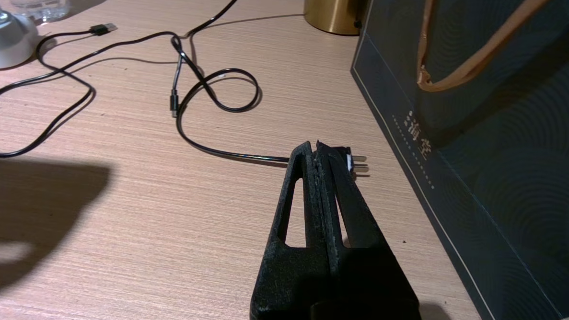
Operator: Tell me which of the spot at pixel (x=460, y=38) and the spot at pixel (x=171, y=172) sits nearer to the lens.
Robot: The spot at pixel (x=460, y=38)
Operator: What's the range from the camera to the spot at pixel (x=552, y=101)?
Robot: Roughly 152 mm
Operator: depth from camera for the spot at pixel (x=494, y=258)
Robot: Roughly 198 mm
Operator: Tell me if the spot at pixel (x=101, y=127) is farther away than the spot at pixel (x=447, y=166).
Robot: Yes
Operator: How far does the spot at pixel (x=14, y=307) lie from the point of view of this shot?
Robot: Roughly 200 mm
